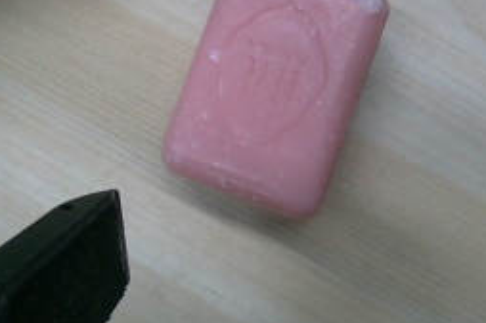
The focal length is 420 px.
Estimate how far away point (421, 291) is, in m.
0.15
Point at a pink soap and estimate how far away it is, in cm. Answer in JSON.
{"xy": [276, 77], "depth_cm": 12.4}
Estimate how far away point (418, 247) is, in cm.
14.7
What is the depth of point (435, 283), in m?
0.15
